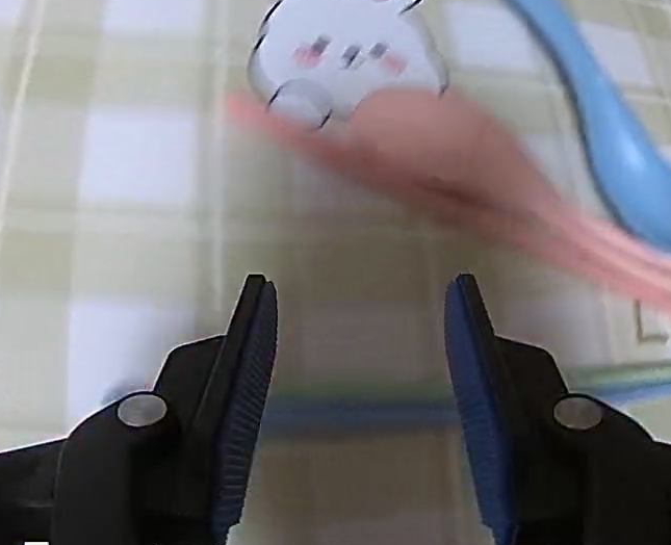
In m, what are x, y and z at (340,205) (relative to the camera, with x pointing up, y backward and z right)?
(0.021, -0.199, 0.002)

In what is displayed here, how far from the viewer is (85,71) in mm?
190

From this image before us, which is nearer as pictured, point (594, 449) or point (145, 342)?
point (594, 449)

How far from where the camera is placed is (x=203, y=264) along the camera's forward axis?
18.3 cm

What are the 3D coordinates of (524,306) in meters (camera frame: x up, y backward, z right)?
(-0.013, -0.205, 0.062)

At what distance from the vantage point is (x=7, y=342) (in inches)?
6.34

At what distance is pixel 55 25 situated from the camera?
191 millimetres

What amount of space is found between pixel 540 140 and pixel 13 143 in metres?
0.184

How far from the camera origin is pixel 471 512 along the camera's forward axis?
0.180 m

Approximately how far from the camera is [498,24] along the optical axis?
0.241 meters

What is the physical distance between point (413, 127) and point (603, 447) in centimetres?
15.5

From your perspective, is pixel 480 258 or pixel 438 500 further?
pixel 480 258

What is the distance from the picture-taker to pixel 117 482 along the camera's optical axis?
2.79 inches

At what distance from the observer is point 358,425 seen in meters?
0.180

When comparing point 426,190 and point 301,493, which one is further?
point 426,190

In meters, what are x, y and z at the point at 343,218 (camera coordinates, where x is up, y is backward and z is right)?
(0.017, -0.198, 0.003)

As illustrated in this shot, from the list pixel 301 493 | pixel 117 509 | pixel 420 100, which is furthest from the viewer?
pixel 420 100

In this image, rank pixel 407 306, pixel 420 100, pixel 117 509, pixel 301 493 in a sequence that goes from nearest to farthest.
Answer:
pixel 117 509 < pixel 301 493 < pixel 407 306 < pixel 420 100

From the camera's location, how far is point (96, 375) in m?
0.165

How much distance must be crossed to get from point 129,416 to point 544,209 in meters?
0.172

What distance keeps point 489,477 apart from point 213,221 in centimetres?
12.6

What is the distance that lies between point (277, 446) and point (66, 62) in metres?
0.136

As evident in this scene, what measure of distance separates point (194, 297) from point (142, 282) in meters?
0.015
